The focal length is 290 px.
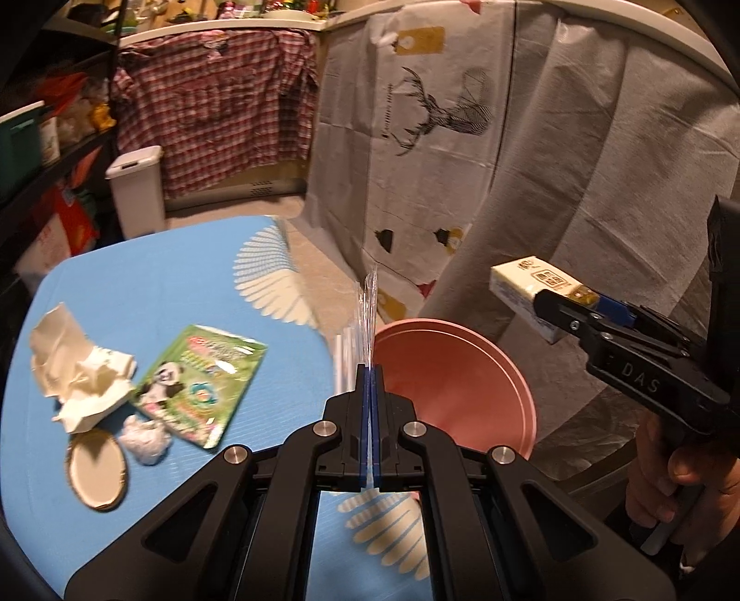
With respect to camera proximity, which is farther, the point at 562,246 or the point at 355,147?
the point at 355,147

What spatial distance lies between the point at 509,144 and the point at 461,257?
0.18 meters

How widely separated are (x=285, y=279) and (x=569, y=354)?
39.9 centimetres

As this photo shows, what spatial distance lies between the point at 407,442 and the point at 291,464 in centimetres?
3.2

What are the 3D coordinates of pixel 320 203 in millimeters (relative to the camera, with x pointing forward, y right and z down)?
(1004, -185, -364)

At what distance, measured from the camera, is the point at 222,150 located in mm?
888

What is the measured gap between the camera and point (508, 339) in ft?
1.41

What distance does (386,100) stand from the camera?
471mm

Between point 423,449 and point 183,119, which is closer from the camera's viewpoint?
point 423,449

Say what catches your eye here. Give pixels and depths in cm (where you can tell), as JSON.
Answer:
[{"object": "deer-print curtain", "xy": [416, 115], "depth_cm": 43.5}, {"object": "pink bin", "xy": [463, 370], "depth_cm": 41.2}, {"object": "white lidded bin", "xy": [137, 194], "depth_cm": 64.7}, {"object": "round metal lid", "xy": [97, 467]}, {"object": "small white wad", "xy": [144, 437], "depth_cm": 14.8}, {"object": "blue table", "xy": [139, 286], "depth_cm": 28.5}]

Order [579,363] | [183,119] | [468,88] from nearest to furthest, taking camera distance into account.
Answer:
[579,363] → [468,88] → [183,119]

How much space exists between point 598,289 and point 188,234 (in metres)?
0.60

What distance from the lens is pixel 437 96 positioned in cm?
38.7

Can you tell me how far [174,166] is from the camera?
805mm

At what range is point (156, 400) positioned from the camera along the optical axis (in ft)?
0.57

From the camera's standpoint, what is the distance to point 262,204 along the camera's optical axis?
1151 mm

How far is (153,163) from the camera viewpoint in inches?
24.59

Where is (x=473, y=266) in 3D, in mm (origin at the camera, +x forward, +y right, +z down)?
(398, 151, -52)
